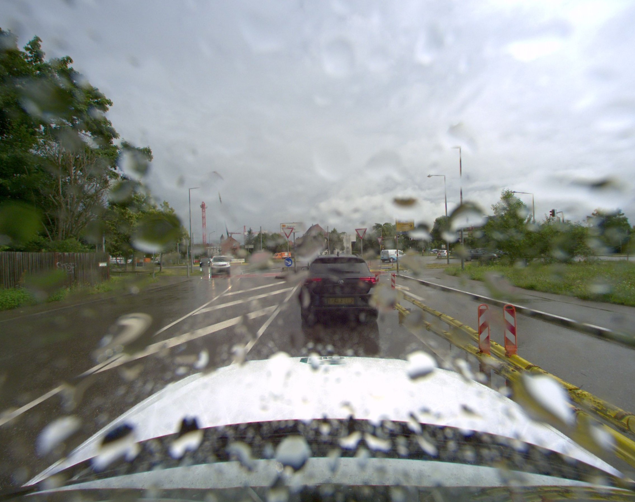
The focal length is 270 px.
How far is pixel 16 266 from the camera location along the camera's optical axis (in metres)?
10.5

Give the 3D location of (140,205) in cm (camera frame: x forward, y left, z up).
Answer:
(2099, 1362, 344)

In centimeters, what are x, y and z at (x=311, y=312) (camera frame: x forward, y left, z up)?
(574, 11, -128)

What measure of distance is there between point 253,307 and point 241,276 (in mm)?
14861

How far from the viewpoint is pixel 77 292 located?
1266 centimetres

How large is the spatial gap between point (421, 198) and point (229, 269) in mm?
19622

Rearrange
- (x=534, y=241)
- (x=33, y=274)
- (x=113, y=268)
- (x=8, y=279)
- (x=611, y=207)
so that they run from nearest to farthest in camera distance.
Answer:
(x=8, y=279)
(x=33, y=274)
(x=113, y=268)
(x=534, y=241)
(x=611, y=207)

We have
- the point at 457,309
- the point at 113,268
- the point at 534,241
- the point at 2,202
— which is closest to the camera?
the point at 457,309

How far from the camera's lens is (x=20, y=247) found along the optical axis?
1142 cm

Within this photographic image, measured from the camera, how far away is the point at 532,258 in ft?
65.7

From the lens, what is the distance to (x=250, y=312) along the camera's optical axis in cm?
732

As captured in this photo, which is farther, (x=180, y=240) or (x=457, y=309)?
(x=180, y=240)

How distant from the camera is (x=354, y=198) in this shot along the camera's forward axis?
1815 cm

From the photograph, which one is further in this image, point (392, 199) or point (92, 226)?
point (392, 199)

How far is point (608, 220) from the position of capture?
68.1 metres

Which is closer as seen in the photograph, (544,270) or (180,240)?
(544,270)

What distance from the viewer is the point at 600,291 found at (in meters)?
7.27

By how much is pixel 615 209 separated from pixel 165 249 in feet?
326

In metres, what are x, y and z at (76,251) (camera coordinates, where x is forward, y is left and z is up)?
(13.67, 12.06, -0.02)

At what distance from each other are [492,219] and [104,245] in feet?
89.6

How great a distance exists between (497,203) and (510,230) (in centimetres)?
255

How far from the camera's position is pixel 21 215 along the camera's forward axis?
13.4 meters

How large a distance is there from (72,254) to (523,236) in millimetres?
27798
